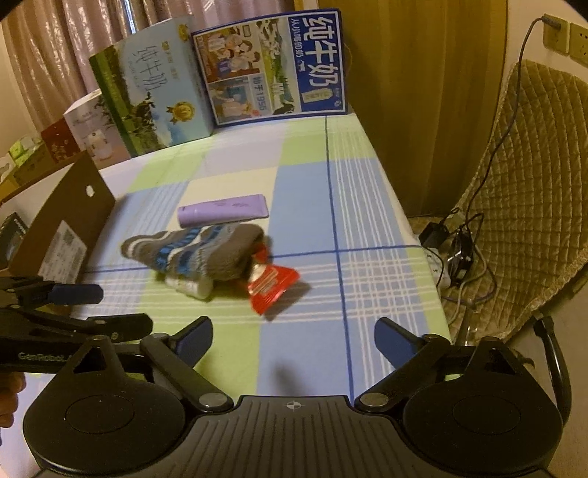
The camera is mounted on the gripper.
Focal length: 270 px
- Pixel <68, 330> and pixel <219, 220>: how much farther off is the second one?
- It's 21.4 cm farther away.
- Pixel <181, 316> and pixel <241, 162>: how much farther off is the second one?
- It's 16.7 cm farther away.
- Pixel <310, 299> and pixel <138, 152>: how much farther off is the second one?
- It's 26.6 cm farther away.
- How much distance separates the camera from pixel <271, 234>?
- 31.1 cm.
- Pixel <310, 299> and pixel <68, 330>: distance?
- roughly 20.0 cm
